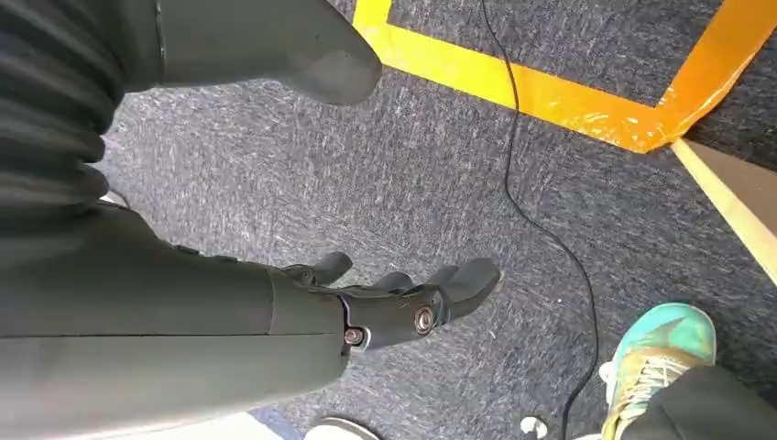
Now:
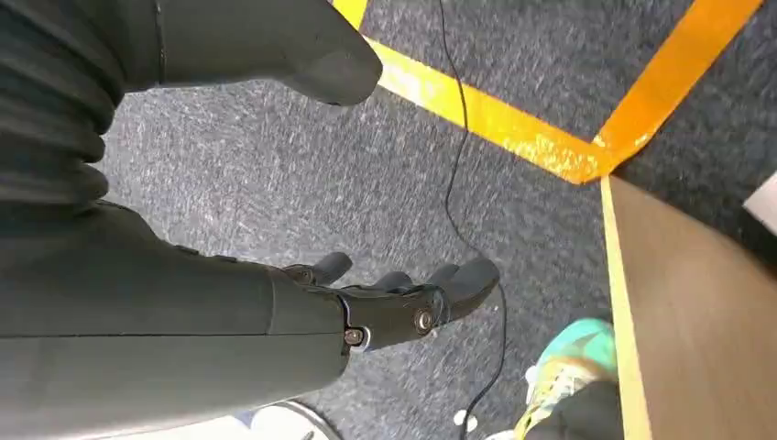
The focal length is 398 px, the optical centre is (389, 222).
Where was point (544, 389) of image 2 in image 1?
[629, 384]
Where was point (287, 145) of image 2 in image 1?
[320, 149]
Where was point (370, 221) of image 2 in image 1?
[414, 220]
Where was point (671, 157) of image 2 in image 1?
[755, 109]
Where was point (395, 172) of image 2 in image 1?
[437, 165]
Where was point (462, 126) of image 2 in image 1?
[507, 106]
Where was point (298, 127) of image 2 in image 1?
[330, 130]
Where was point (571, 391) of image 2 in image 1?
[664, 384]
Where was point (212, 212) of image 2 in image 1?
[248, 228]
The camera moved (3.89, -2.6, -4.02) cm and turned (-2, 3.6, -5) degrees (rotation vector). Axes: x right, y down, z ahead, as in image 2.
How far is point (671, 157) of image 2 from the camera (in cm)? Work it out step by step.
Same point in image 1: (755, 109)
Lens distortion: small
Corrected for the turn = (755, 109) rotated by (2, -3.6, 5) degrees = (723, 130)
Parallax in x = 723 - 671 = 52 px
Pixels from centre = 723 - 389 = 334 px
Depth = (focal length * move right - pixels from centre * move ahead) / parallax = (398 * 3.89 - 334 * (-4.02)) / 52 = (1548.22 - (-1342.68)) / 52 = 2890.9 / 52 = 55.6 cm
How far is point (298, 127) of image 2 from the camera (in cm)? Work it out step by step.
Same point in image 1: (330, 130)
Lens distortion: small
Corrected for the turn = (330, 130) rotated by (2, -3.6, 5) degrees = (313, 108)
Parallax in y = 108 - 127 = -19 px
Pixels from centre = 108 - 222 = -114 px
Depth = (focal length * move down - pixels from centre * move ahead) / parallax = (398 * (-2.6) - (-114) * (-4.02)) / (-19) = (-1034.8 - 458.28) / (-19) = -1493.08 / (-19) = 78.6 cm
